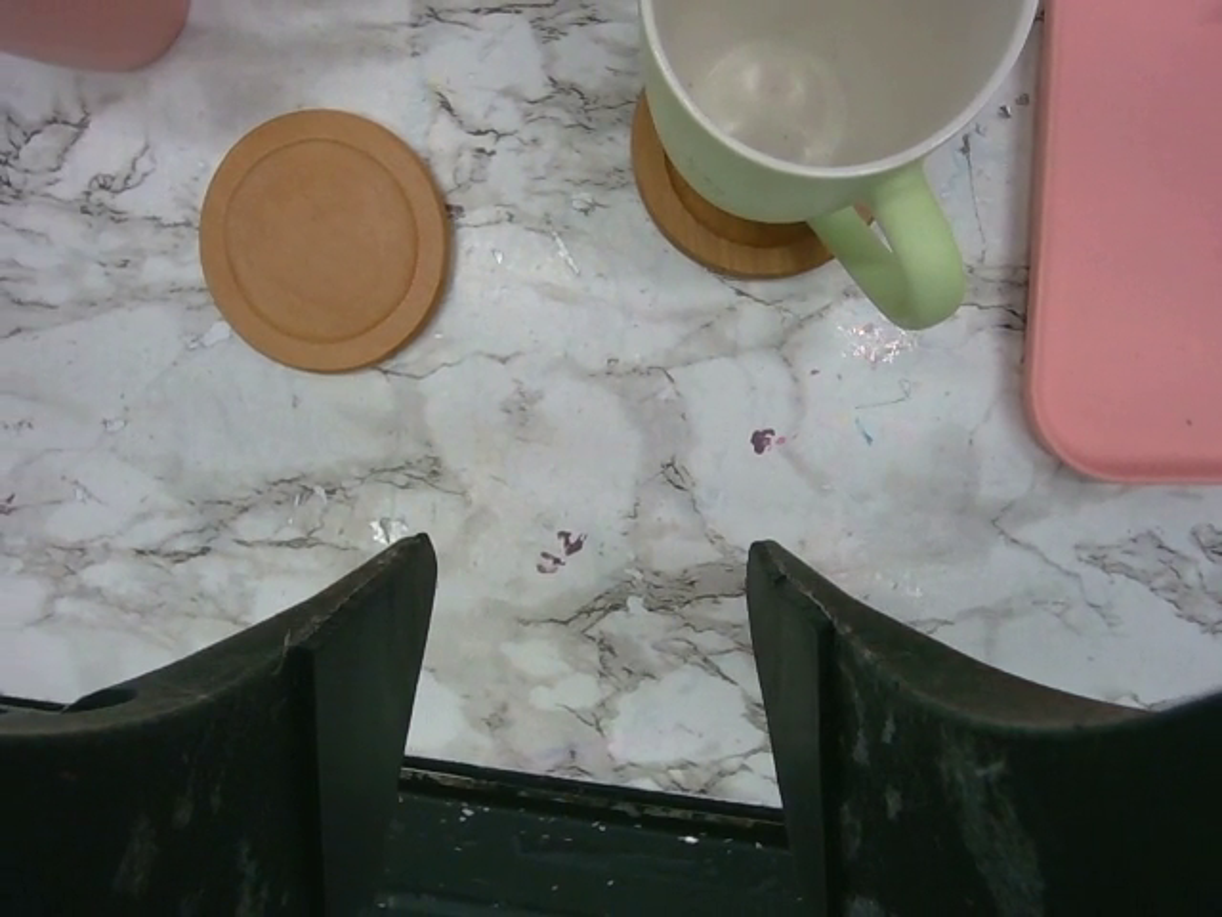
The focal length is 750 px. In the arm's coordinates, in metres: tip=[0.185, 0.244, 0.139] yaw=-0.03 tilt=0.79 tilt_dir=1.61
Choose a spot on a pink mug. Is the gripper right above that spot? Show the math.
Pink mug: at (69, 33)
Where the gripper would land: (626, 491)
Gap right in the image ≈ -0.165 m
Gap up in the image ≈ 0.146 m
Image right, in the arm's axes = (cos(yaw), sin(yaw)) = (cos(-0.03), sin(-0.03)) = (1.000, -0.030)
Image up, in the arm's axes = (-sin(yaw), cos(yaw)) = (0.030, 1.000)
Move = gap right × image right + gap up × image up = -0.165 × (1.000, -0.030) + 0.146 × (0.030, 1.000) = (-0.161, 0.151) m
Goal = tip + move = (0.185, 0.244) + (-0.161, 0.151) = (0.024, 0.395) m
Length of the move = √((-0.161)² + 0.151²) = 0.221 m
Lined up (within 0.02 m)? 0.221 ≥ 0.02, so no
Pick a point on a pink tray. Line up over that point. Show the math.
Pink tray: at (1127, 247)
Where the gripper would land: (626, 491)
Gap right in the image ≈ 0.172 m
Gap up in the image ≈ 0.083 m
Image right, in the arm's axes = (cos(yaw), sin(yaw)) = (cos(-0.03), sin(-0.03)) = (1.000, -0.030)
Image up, in the arm's axes = (-sin(yaw), cos(yaw)) = (0.030, 1.000)
Move = gap right × image right + gap up × image up = 0.172 × (1.000, -0.030) + 0.083 × (0.030, 1.000) = (0.174, 0.078) m
Goal = tip + move = (0.185, 0.244) + (0.174, 0.078) = (0.359, 0.322) m
Length of the move = √(0.174² + 0.078²) = 0.191 m
Lined up to begin with (within 0.02 m)? 0.191 ≥ 0.02, so no
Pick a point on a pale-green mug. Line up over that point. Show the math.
Pale-green mug: at (799, 109)
Where the gripper would land: (626, 491)
Gap right in the image ≈ 0.060 m
Gap up in the image ≈ 0.131 m
Image right, in the arm's axes = (cos(yaw), sin(yaw)) = (cos(-0.03), sin(-0.03)) = (1.000, -0.030)
Image up, in the arm's axes = (-sin(yaw), cos(yaw)) = (0.030, 1.000)
Move = gap right × image right + gap up × image up = 0.060 × (1.000, -0.030) + 0.131 × (0.030, 1.000) = (0.064, 0.129) m
Goal = tip + move = (0.185, 0.244) + (0.064, 0.129) = (0.249, 0.373) m
Length of the move = √(0.064² + 0.129²) = 0.144 m
Lined up to begin with (within 0.02 m)? 0.144 ≥ 0.02, so no
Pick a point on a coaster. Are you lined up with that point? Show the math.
Coaster: at (325, 224)
Where the gripper would land: (626, 491)
Gap right in the image ≈ -0.104 m
Gap up in the image ≈ 0.096 m
Image right, in the arm's axes = (cos(yaw), sin(yaw)) = (cos(-0.03), sin(-0.03)) = (1.000, -0.030)
Image up, in the arm's axes = (-sin(yaw), cos(yaw)) = (0.030, 1.000)
Move = gap right × image right + gap up × image up = -0.104 × (1.000, -0.030) + 0.096 × (0.030, 1.000) = (-0.101, 0.099) m
Goal = tip + move = (0.185, 0.244) + (-0.101, 0.099) = (0.084, 0.343) m
Length of the move = √((-0.101)² + 0.099²) = 0.141 m
Lined up (within 0.02 m)? 0.141 ≥ 0.02, so no
